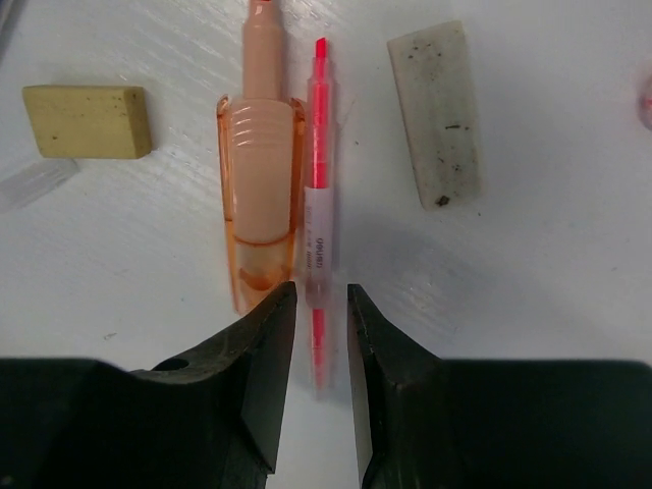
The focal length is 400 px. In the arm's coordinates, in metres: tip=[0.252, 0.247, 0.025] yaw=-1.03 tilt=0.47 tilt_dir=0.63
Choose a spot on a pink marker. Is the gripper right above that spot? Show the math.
Pink marker: at (318, 231)
Where the gripper would land: (320, 288)
Gap right in the picture ~ 0.000 m
Gap up in the picture ~ 0.023 m
Picture right, in the arm's axes = (cos(yaw), sin(yaw)) = (cos(-1.03), sin(-1.03)) = (0.515, -0.857)
Picture up, in the arm's axes = (-sin(yaw), cos(yaw)) = (0.857, 0.515)
Move = gap right * picture right + gap up * picture up = 0.000 * (0.515, -0.857) + 0.023 * (0.857, 0.515) = (0.020, 0.012) m
Goal = tip + move = (0.252, 0.247) + (0.020, 0.012) = (0.272, 0.259) m
Distance to move = sqrt(0.020**2 + 0.012**2) = 0.023 m
Lined up (within 0.02 m)? 0.023 >= 0.02, so no
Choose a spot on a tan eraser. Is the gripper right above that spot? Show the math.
Tan eraser: at (77, 121)
Where the gripper would land: (320, 288)
Gap right in the picture ~ -0.074 m
Gap up in the picture ~ 0.062 m
Picture right, in the arm's axes = (cos(yaw), sin(yaw)) = (cos(-1.03), sin(-1.03)) = (0.515, -0.857)
Picture up, in the arm's axes = (-sin(yaw), cos(yaw)) = (0.857, 0.515)
Move = gap right * picture right + gap up * picture up = -0.074 * (0.515, -0.857) + 0.062 * (0.857, 0.515) = (0.015, 0.095) m
Goal = tip + move = (0.252, 0.247) + (0.015, 0.095) = (0.267, 0.342) m
Distance to move = sqrt(0.015**2 + 0.095**2) = 0.096 m
Lined up (within 0.02 m)? 0.096 >= 0.02, so no
